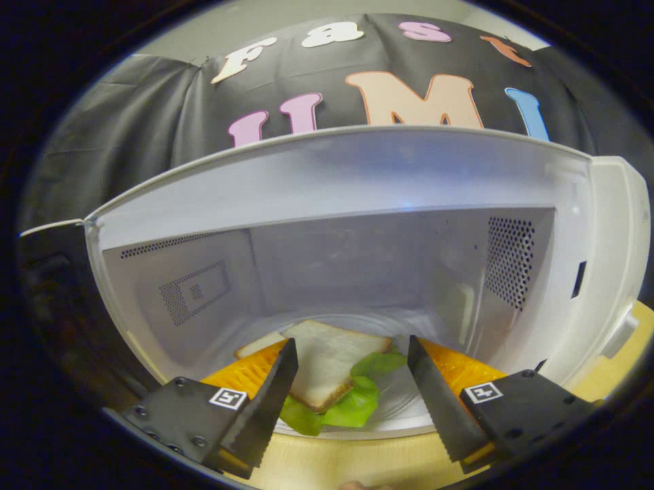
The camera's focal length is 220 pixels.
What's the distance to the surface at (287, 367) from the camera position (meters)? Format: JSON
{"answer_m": 0.119}
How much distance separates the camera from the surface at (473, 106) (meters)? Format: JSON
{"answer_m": 0.367}
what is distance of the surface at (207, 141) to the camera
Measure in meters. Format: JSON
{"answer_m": 0.577}
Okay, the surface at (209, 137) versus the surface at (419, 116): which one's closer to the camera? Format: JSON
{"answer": "surface at (419, 116)"}
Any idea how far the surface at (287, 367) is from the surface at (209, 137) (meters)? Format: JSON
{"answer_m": 0.768}
